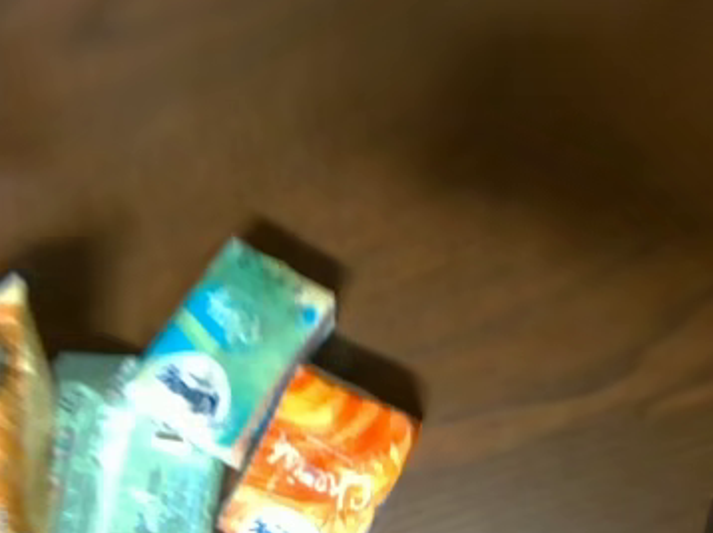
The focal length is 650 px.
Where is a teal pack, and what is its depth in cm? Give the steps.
Position in the image: (253, 317)
Opposite edges: (178, 432), (286, 267)
Size in the image = sqrt((286 - 178)^2 + (432 - 267)^2) = 197 px
Actual size: about 7.5 cm
Depth = focal length * actual size / size in the image = 650 * 7.5 / 197 = 24.7 cm
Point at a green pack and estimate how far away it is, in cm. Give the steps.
Position in the image: (140, 486)
Opposite edges: (54, 515), (211, 522)
Size in the image = sqrt((211 - 54)^2 + (522 - 515)^2) = 157 px
Actual size: about 6.0 cm
Depth = focal length * actual size / size in the image = 650 * 6.0 / 157 = 24.8 cm
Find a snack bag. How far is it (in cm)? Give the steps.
Position in the image: (333, 448)
Opposite edges: (256, 449), (375, 510)
Size in the image = sqrt((375 - 256)^2 + (510 - 449)^2) = 134 px
Actual size: about 5.0 cm
Depth = focal length * actual size / size in the image = 650 * 5.0 / 134 = 24.3 cm
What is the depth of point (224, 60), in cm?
29.4
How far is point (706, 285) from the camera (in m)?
0.241
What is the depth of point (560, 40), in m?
0.260
